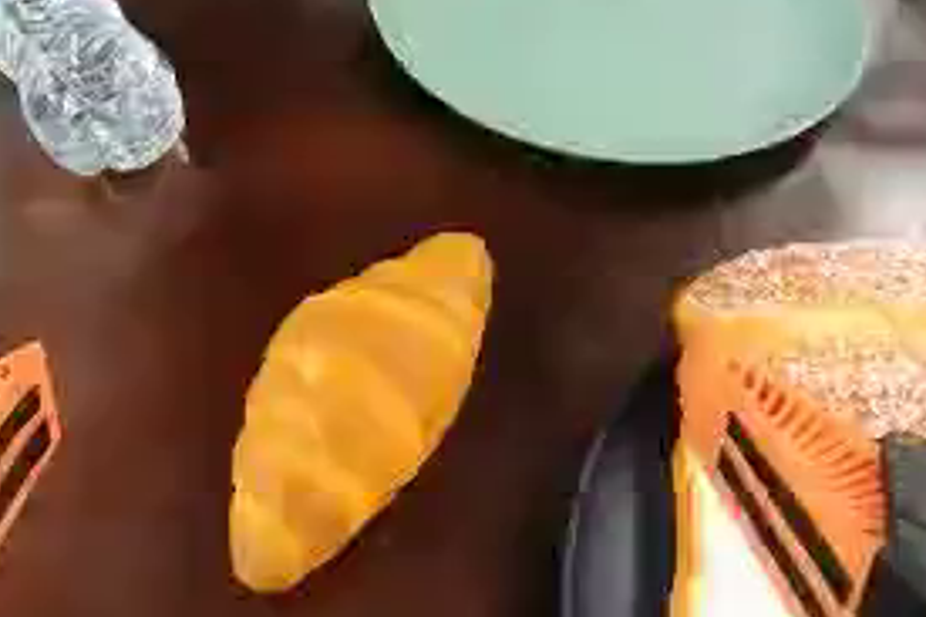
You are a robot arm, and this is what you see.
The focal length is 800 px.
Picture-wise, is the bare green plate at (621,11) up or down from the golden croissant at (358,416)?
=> Up
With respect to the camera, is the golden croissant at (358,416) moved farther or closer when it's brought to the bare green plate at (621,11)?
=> Farther
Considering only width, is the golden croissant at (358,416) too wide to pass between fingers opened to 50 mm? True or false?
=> True
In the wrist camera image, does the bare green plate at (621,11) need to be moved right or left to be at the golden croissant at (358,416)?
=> Left
